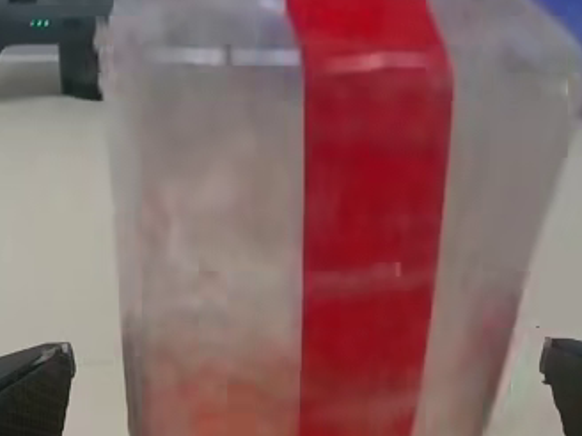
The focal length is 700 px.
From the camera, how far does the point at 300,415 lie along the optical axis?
0.072 metres

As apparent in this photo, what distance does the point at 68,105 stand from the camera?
1.445 feet

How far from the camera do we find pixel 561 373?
0.096 metres

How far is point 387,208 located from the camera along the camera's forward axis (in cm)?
7.0

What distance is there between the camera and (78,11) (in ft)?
1.425

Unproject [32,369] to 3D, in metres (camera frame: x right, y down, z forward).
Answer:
(-0.032, 0.019, 0.084)

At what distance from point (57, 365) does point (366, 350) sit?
4.5 centimetres

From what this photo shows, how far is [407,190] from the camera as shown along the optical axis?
7.0cm

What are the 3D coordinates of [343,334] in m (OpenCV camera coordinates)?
(0.005, 0.012, 0.070)

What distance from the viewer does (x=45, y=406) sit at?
86mm

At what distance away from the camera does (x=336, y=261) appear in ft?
0.227

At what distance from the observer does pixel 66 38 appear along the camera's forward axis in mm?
428

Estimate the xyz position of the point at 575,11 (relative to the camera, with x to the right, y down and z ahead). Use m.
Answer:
(0.173, -0.125, 0.451)
